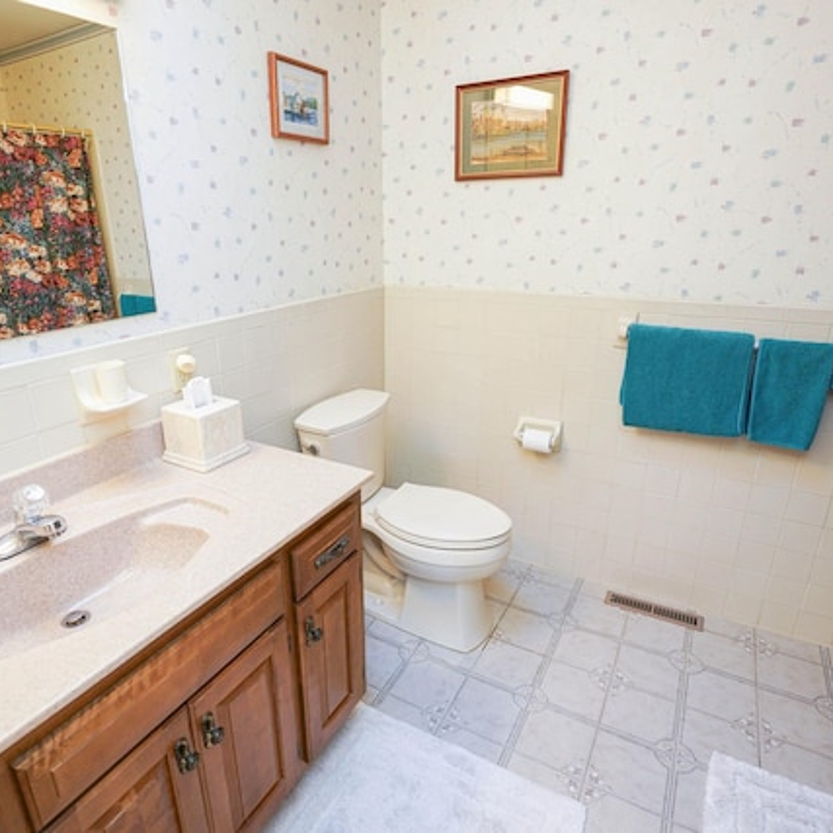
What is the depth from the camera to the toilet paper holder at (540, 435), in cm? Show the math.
Edge pixels: (513, 435), (562, 435)
True size parallel to the image plane ≈ 18.2 cm
Size in pixels = 562 − 513 = 49 px
Focal length ≈ 570 px
Depth = focal length × true size / size in pixels = 570 × 18.2 / 49 = 211.7 cm
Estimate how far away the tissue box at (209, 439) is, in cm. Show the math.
Edge pixels: (162, 434), (245, 434)
True size parallel to the image plane ≈ 20.9 cm
Size in pixels = 245 − 162 = 83 px
Depth = focal length × true size / size in pixels = 570 × 20.9 / 83 = 143.5 cm
